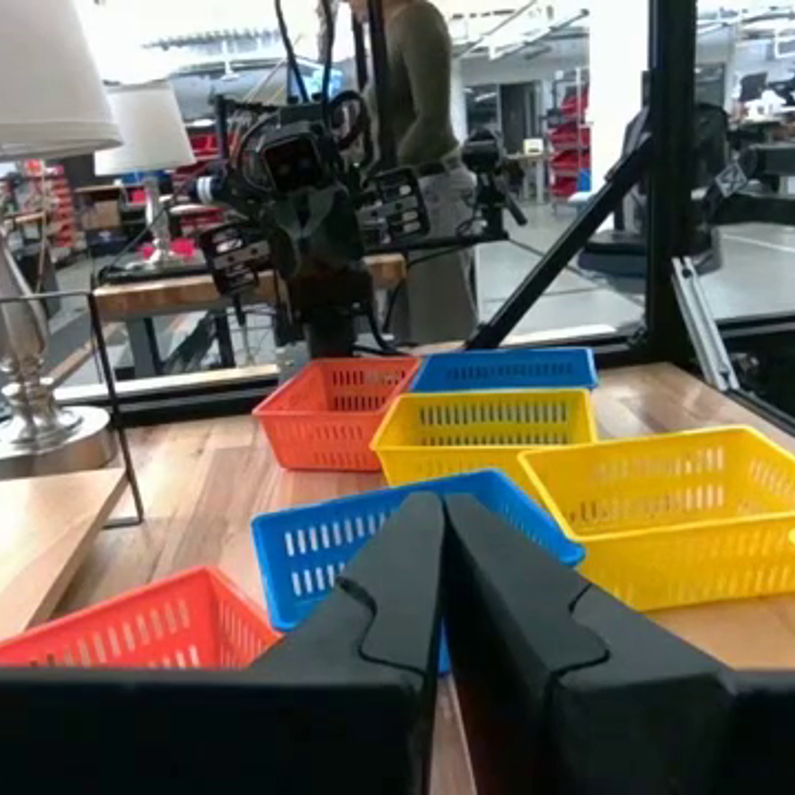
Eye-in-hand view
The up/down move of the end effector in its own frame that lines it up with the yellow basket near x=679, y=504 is 18 cm down.
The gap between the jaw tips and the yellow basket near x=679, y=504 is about 43 cm.
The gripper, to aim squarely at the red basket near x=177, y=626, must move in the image down.
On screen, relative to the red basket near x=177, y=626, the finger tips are higher.
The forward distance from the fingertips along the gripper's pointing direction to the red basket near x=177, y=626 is 19 cm.
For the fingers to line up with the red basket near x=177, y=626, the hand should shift 11 cm left.
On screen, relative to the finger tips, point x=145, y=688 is lower.
